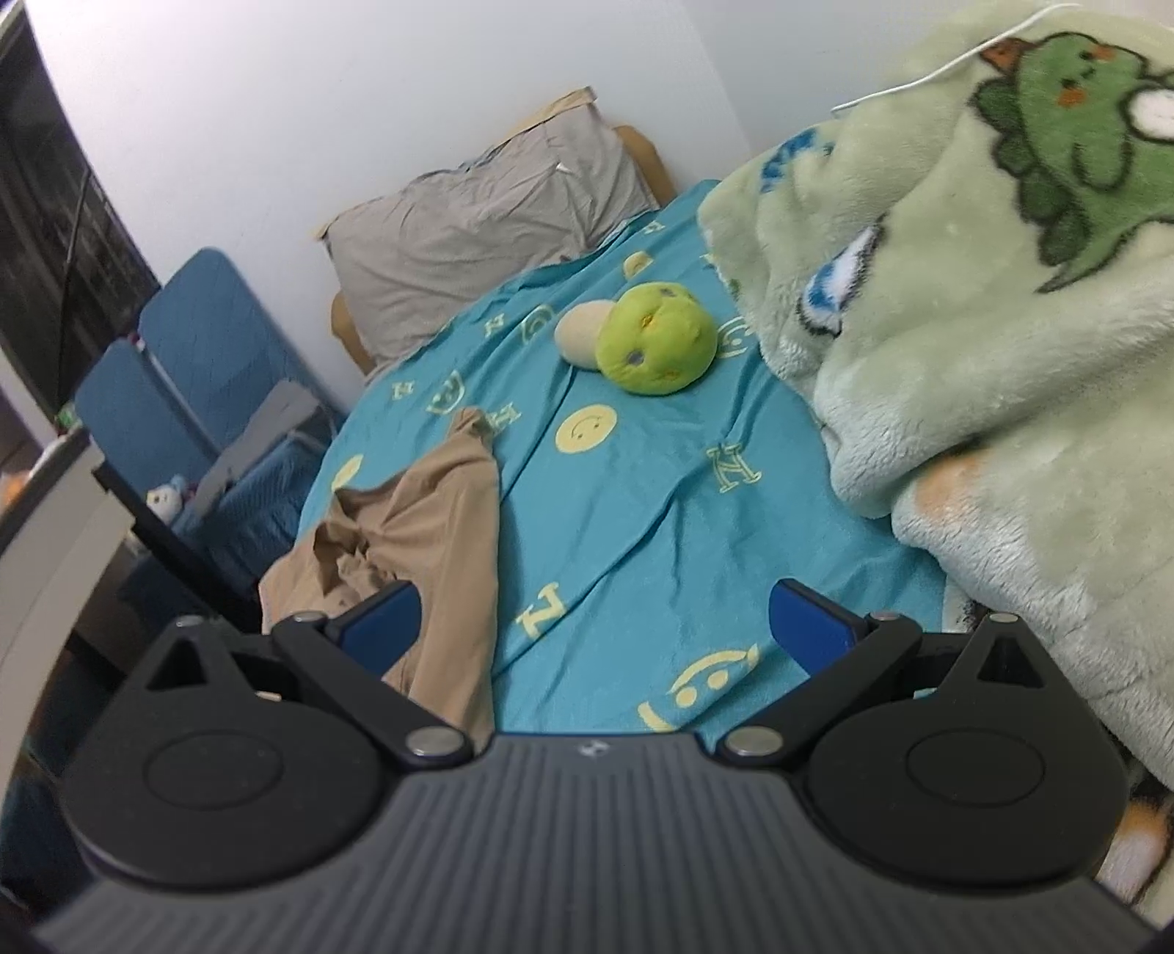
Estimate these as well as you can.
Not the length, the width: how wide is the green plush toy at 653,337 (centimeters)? 10.7 centimeters
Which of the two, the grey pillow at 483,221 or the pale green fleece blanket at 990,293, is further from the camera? The grey pillow
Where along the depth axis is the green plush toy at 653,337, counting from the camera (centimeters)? 51.7 centimeters
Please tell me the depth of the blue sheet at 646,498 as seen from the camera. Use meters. 0.432 meters
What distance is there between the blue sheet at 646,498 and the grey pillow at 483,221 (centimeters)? 79.5 centimeters
